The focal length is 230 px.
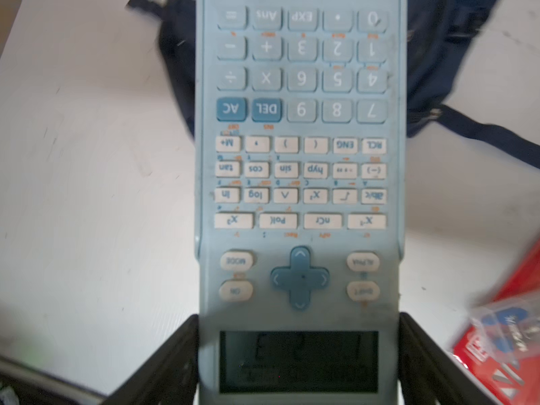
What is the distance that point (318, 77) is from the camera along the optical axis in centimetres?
7.9

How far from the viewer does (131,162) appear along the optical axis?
1.111 feet

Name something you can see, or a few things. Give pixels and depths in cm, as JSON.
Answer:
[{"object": "pale blue calculator", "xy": [300, 140], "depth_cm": 7.9}]

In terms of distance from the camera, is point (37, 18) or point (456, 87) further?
point (37, 18)

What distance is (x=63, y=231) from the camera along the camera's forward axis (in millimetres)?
347

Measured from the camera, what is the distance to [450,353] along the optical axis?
213 millimetres

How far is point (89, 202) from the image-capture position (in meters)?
0.345

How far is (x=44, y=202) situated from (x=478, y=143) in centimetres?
57.7

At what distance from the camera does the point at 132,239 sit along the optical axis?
32.0 cm

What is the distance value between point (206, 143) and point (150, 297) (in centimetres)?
28.4

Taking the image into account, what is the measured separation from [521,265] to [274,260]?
292 millimetres

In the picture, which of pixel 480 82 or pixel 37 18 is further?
pixel 37 18

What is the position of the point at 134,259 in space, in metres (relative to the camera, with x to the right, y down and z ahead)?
(-0.172, 0.068, 0.316)

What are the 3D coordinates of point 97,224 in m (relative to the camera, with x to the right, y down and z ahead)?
(-0.230, 0.027, 0.336)

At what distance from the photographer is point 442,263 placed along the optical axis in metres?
0.226

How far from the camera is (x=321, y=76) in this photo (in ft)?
0.258

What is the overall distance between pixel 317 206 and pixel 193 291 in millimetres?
258
